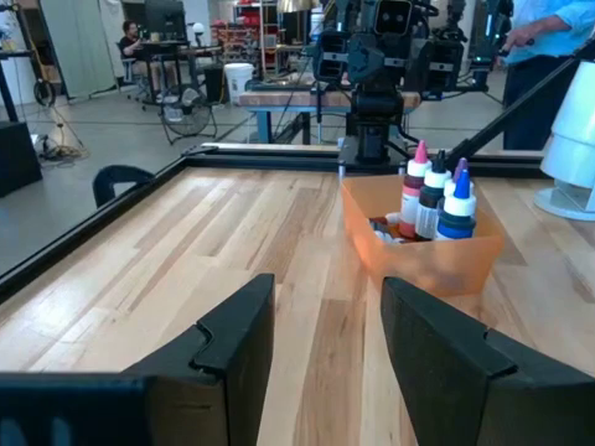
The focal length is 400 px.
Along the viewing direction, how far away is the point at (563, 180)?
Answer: Estimated at 53.2 cm.
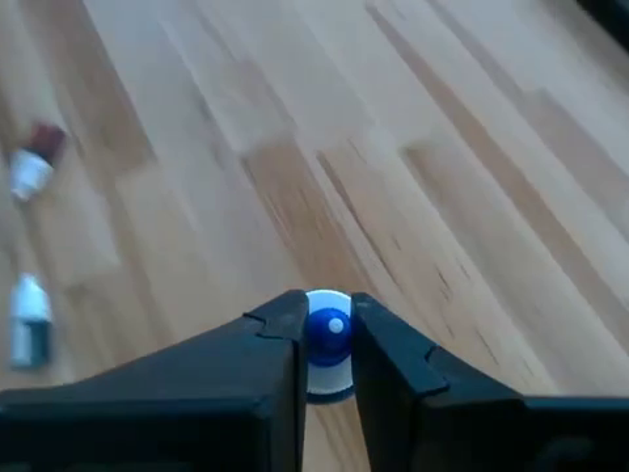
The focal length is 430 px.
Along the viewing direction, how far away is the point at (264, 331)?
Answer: Estimated at 7.5 cm.
